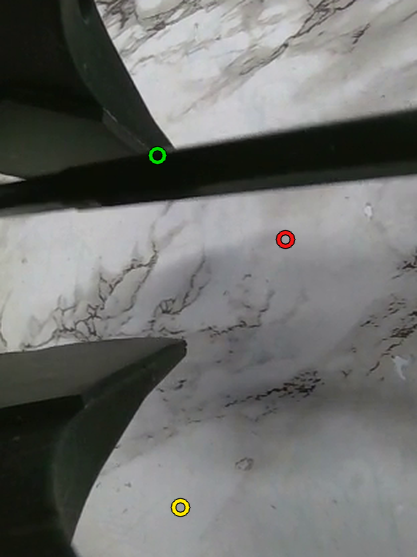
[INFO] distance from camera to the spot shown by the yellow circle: 15.5 cm
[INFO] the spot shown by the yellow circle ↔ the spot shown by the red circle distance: 8.7 cm
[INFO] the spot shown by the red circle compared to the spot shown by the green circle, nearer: the spot shown by the green circle
